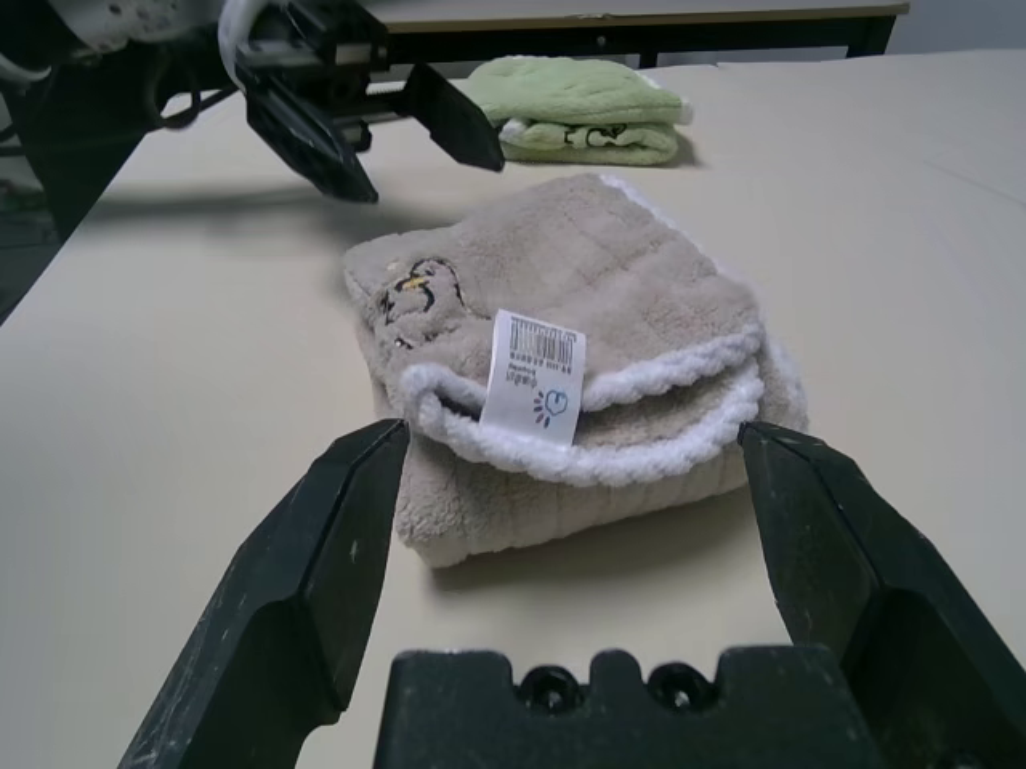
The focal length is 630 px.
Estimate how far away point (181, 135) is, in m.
0.451
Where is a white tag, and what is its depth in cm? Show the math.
Position in the image: (534, 370)
Edge pixels: (527, 434), (543, 323)
Size in pixels = √((543 - 527)² + (434 - 323)²) = 112 px
Actual size ≈ 2.9 cm
Distance from the camera = focal length · actual size / size in pixels = 630 · 2.9 / 112 = 16.3 cm
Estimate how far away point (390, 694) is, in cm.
6.2
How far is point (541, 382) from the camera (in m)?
0.159
